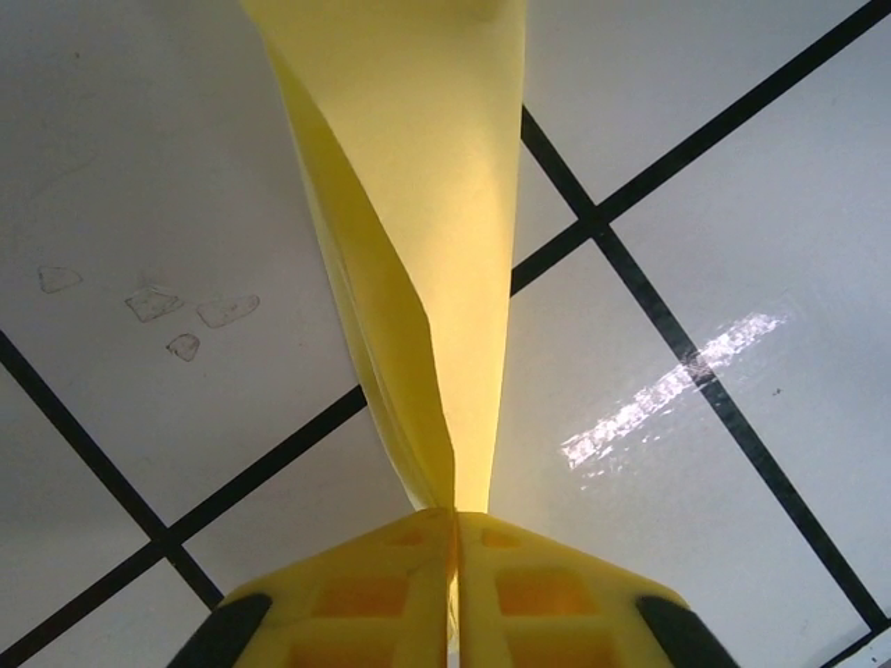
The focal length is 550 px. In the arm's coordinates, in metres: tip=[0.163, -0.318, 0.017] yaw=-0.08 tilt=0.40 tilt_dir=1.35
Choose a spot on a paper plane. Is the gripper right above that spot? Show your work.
Paper plane: at (418, 210)
Going straight down, the gripper lands at: (447, 513)
Gap right in the image ≈ -0.005 m
Gap up in the image ≈ 0.056 m
Image right, in the arm's axes = (cos(yaw), sin(yaw)) = (cos(-0.08), sin(-0.08)) = (0.997, -0.080)
Image up, in the arm's axes = (-sin(yaw), cos(yaw)) = (0.080, 0.997)
Move = gap right × image right + gap up × image up = -0.005 × (0.997, -0.080) + 0.056 × (0.080, 0.997) = (-0.001, 0.056) m
Goal = tip + move = (0.163, -0.318) + (-0.001, 0.056) = (0.162, -0.262) m
Distance to move = √((-0.001)² + 0.056²) = 0.056 m
Lined up (within 0.02 m)? 0.056 ≥ 0.02, so no
